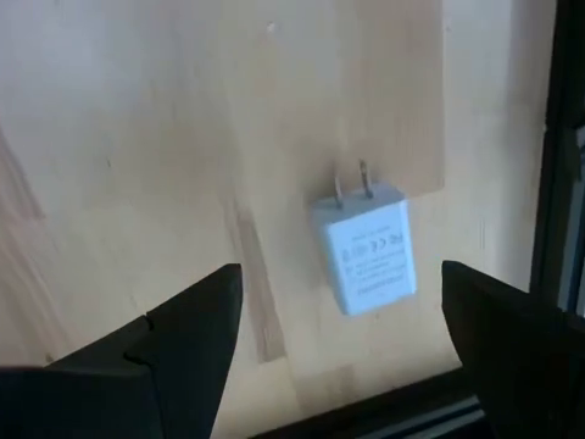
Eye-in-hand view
1. If a visual-servo error is the black frame rail at (569, 159)'s pixel position minus the white plug adapter at (366, 255)'s, does the x part of that error point left or right?
right
2. If someone blew on the black frame rail at (569, 159) from the side facing away from the middle of the photo, which way would it drift in the image, left or right?
left
